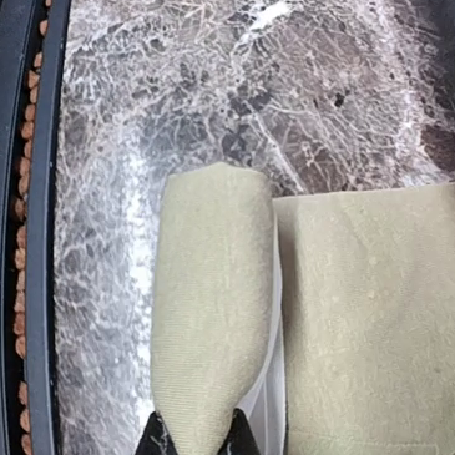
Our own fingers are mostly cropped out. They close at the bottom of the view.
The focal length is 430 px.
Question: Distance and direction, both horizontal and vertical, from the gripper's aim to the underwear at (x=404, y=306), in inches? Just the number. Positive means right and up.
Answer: 2.2, 1.0

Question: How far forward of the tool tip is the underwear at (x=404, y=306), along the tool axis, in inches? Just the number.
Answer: 0.8

